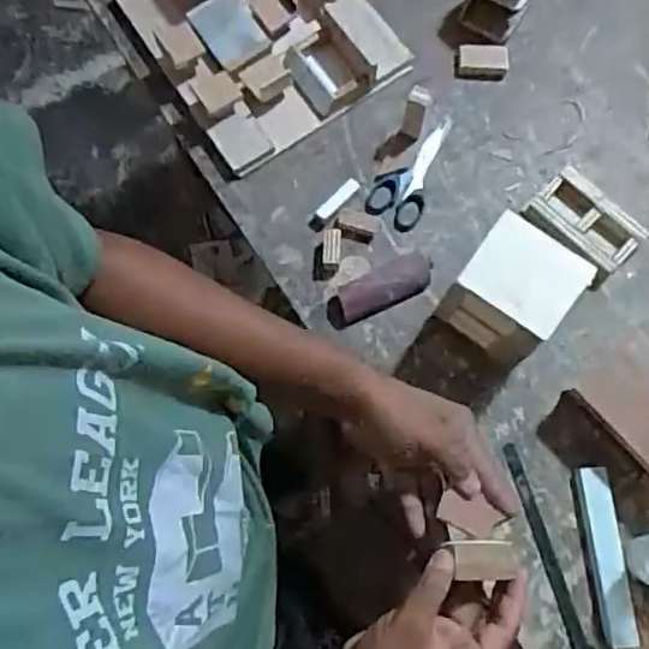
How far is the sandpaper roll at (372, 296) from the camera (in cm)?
71.3
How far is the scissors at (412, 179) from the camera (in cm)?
76.1
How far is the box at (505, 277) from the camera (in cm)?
65.9
